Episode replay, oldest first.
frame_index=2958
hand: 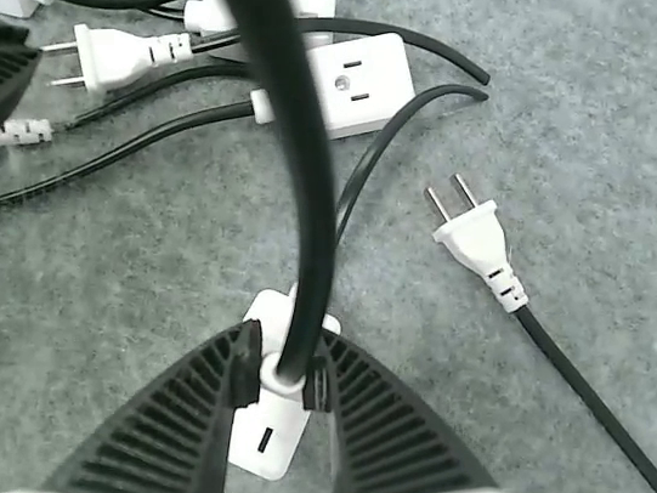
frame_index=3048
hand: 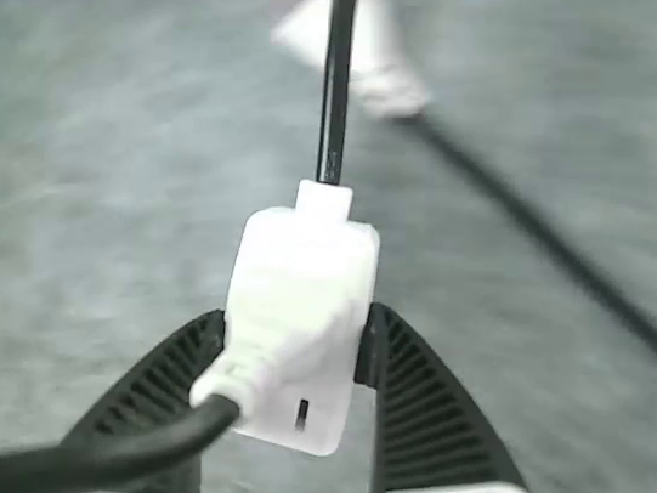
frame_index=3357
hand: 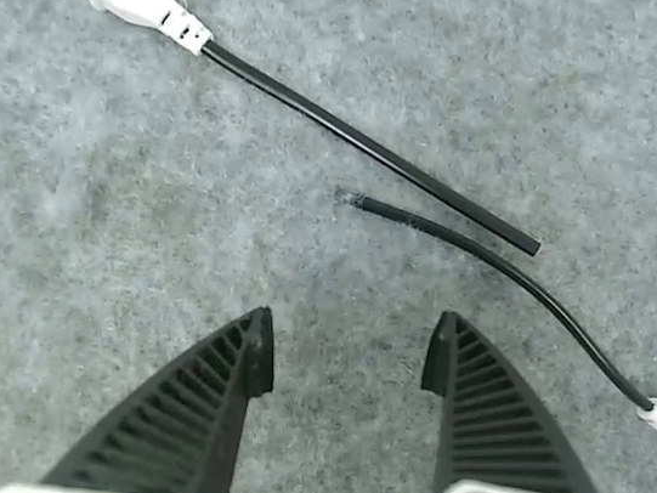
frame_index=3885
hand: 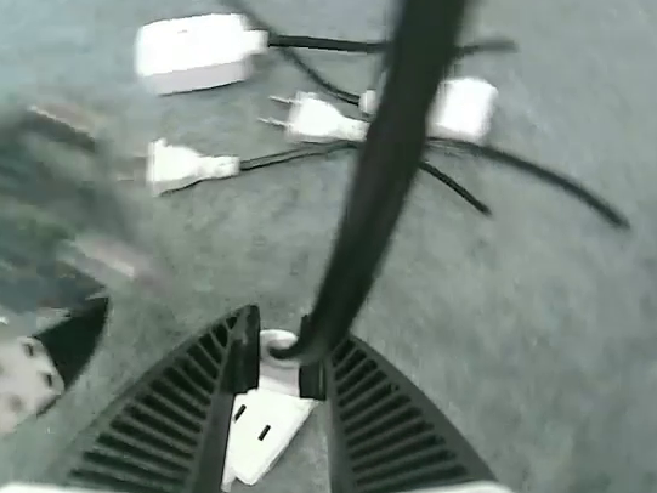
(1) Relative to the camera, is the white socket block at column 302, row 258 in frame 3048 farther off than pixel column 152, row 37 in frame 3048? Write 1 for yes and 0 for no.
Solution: 0
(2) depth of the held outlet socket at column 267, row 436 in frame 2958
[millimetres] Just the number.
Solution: 174
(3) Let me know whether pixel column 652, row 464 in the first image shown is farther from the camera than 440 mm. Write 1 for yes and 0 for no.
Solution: 0
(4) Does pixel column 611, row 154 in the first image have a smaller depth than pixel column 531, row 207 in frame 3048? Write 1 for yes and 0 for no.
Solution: 0
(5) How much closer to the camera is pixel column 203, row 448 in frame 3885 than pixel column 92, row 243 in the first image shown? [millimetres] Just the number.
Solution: 96
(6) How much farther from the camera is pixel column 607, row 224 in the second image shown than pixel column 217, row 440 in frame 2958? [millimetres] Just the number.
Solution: 79
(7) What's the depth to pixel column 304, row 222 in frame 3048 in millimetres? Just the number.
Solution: 122
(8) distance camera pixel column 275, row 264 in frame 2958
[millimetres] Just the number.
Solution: 192
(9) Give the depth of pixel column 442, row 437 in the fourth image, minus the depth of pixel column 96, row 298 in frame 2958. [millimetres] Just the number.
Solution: -87
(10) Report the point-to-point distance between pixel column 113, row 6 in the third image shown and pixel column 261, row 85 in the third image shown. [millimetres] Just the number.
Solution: 53
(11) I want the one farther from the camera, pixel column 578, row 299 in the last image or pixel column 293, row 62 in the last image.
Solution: pixel column 293, row 62 in the last image
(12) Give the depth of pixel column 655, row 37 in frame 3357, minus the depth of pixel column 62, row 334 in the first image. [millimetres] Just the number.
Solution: 52
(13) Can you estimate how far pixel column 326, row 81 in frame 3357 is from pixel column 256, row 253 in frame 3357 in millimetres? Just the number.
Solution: 66
